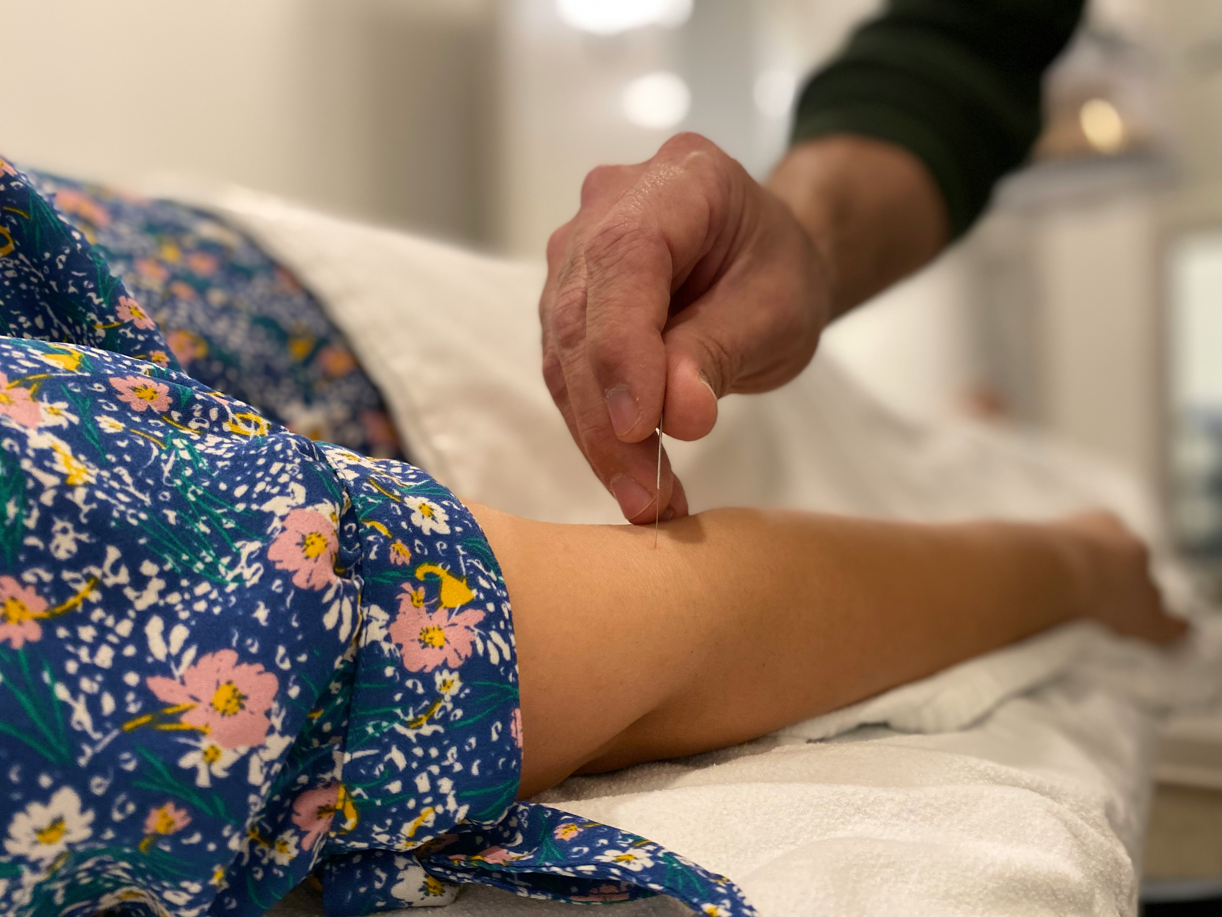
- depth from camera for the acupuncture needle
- 14.3in
